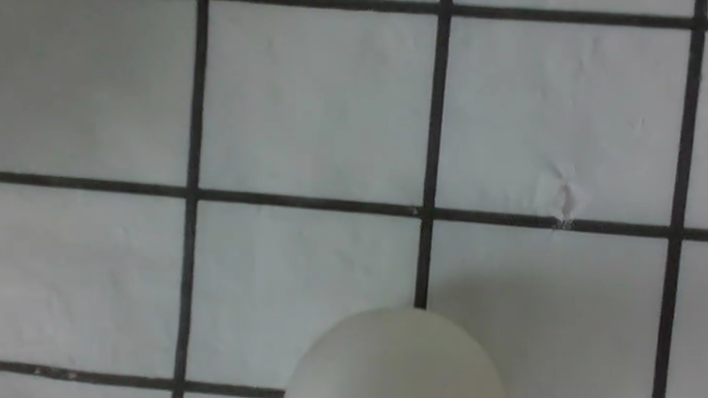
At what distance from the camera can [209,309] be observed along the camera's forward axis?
174 millimetres

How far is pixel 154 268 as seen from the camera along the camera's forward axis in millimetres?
175

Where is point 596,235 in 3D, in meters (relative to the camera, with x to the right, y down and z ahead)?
(0.045, 0.007, 0.164)

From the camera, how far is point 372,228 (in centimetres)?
16.9

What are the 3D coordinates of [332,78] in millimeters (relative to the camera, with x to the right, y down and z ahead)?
(-4, -23, 170)

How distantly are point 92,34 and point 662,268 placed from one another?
0.117 metres

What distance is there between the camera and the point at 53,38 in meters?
0.177

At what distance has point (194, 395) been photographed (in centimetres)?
17.5

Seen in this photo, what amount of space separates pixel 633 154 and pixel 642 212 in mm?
11

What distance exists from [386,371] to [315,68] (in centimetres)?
5.9

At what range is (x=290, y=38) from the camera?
0.561ft

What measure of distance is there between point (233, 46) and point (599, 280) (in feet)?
0.269

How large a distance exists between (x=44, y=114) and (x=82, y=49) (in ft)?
0.049

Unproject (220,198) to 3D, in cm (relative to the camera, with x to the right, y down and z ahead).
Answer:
(-2.6, 0.0, 17.3)

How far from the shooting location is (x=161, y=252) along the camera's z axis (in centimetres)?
17.5

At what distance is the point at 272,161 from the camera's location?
17.2 cm

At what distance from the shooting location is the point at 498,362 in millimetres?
167

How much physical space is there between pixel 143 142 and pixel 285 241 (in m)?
0.033
